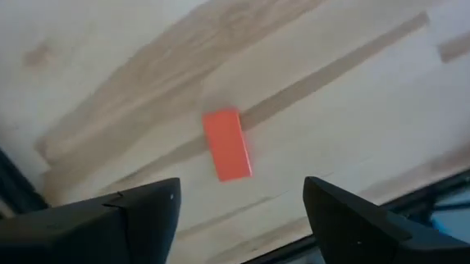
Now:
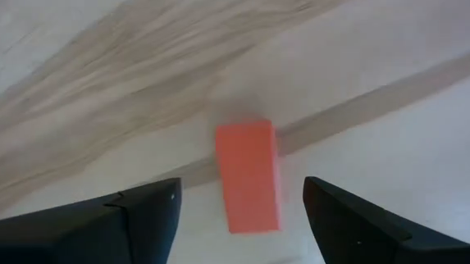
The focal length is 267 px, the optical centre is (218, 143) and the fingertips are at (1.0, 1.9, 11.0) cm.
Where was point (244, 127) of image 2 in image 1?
[219, 113]
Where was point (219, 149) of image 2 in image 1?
[206, 131]
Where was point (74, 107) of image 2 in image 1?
[116, 113]
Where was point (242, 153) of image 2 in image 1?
[220, 130]
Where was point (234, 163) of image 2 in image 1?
[215, 136]
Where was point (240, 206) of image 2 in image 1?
[223, 162]
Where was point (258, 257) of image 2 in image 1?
[242, 198]
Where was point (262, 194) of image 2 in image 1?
[235, 154]
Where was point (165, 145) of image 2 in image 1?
[172, 131]
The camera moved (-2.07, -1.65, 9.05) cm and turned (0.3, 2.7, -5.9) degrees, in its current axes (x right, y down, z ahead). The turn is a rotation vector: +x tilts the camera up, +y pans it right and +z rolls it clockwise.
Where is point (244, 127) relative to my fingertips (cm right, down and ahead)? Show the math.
Same point in image 1: (219, 113)
Lens distortion: small
Corrected for the turn = (219, 113) rotated by (-0.3, -2.7, 5.9) degrees = (209, 114)
Parallax in x = 209 - 244 = -35 px
Pixels from centre = 209 - 218 = -9 px
Depth = (focal length * move right - pixels from centre * move ahead) / parallax = (267 * (-2.07) - (-9) * 9.05) / (-35) = (-552.69 - (-81.45)) / (-35) = -471.24 / (-35) = 13.5 cm
Right of the camera = (x - centre x) * depth / focal length = (244 - 218) * 13.5 / 267 = 1.3 cm
Down from the camera = (y - centre y) * depth / focal length = (127 - 143) * 13.5 / 267 = -0.8 cm
From the fingertips = (right, down, depth) - fingertips = (1.3, -0.8, 13.5) - (1.0, 1.9, 11.0) = (0.3, -2.7, 2.5) cm
Between the fingers? no
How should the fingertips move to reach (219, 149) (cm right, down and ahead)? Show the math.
Same point in image 1: (206, 131)
Lens distortion: small
Corrected for the turn = (206, 131) rotated by (-0.3, -2.7, 5.9) degrees = (195, 131)
Parallax in x = 195 - 219 = -24 px
Pixels from centre = 195 - 218 = -23 px
Depth = (focal length * move right - pixels from centre * move ahead) / parallax = (267 * (-2.07) - (-23) * 9.05) / (-24) = (-552.69 - (-208.15)) / (-24) = -344.54 / (-24) = 14.4 cm
Right of the camera = (x - centre x) * depth / focal length = (219 - 218) * 14.4 / 267 = 0.1 cm
Down from the camera = (y - centre y) * depth / focal length = (149 - 143) * 14.4 / 267 = 0.3 cm
From the fingertips = (right, down, depth) - fingertips = (0.1, 0.3, 14.4) - (1.0, 1.9, 11.0) = (-0.9, -1.6, 3.4) cm
Between the fingers? no
